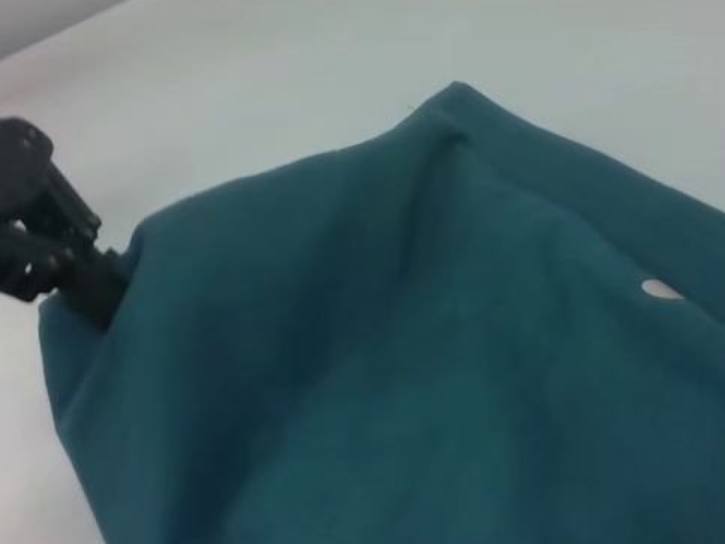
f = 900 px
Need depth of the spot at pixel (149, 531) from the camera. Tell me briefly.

About 29.6 centimeters from the camera.

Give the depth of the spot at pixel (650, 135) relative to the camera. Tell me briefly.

Looks like 39.5 centimeters.

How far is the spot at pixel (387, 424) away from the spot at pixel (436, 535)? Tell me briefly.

That's roughly 4.7 centimeters.

